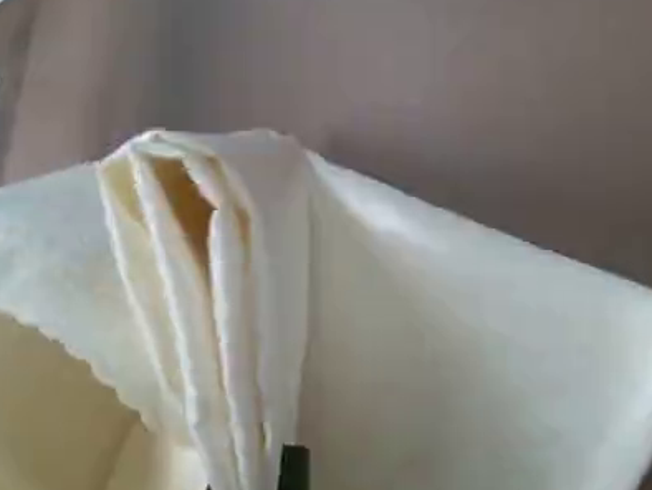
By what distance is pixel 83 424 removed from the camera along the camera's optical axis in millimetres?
240

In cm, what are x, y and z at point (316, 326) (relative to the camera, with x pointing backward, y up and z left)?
(-21.4, -2.7, 0.3)

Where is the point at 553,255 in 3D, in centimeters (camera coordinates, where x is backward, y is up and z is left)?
(-20.1, -0.3, -7.0)

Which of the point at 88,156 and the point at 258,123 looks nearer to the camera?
the point at 258,123

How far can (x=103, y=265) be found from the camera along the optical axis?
169 millimetres

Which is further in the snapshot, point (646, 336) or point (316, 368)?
point (316, 368)

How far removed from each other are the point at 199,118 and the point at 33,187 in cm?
15.2

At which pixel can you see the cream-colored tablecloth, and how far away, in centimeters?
(480,363), 20.0 centimeters

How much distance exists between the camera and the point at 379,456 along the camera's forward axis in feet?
0.650

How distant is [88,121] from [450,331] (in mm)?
331

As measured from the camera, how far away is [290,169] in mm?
187

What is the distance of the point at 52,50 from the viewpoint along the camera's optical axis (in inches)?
20.84

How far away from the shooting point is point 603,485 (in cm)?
17.6

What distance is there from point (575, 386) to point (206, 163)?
0.124 m

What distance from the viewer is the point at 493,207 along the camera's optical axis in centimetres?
22.6

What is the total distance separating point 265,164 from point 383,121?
12.0 centimetres

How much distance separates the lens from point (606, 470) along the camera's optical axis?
17.7cm

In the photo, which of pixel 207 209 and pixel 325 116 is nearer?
pixel 207 209
